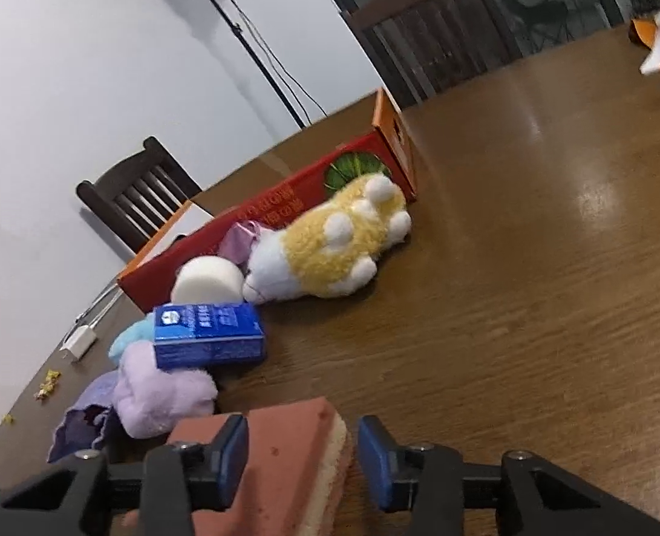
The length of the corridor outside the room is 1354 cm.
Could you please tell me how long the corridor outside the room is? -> 1354 cm
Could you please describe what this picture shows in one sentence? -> A gripper reaches over a wooden table holding a plush toy, a small packet, a sponge-like block, an open cardboard box and other soft items, with chairs behind it.
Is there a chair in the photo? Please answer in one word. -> Yes
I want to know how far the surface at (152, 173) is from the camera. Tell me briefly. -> 120.7 centimeters from the camera.
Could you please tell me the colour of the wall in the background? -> The wall is white.
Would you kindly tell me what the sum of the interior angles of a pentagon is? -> 540 degrees
